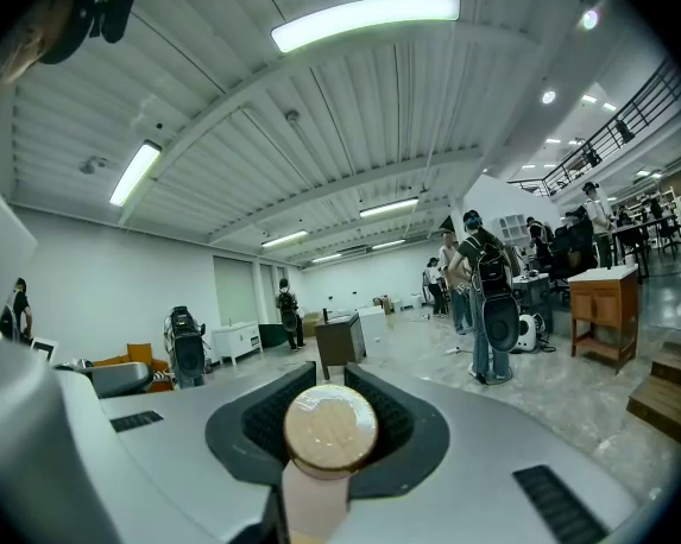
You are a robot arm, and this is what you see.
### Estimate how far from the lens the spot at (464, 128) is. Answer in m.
Roughly 1.82 metres from the viewpoint.

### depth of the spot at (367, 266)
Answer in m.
The spot at (367, 266) sits about 5.72 metres away.

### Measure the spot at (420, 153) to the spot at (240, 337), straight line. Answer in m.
Best guess: 4.95 metres.

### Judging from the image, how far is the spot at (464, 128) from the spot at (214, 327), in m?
About 5.81 metres apart.

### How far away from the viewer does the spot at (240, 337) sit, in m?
Close to 3.56 metres.

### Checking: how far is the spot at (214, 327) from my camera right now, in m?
3.42 metres, roughly.

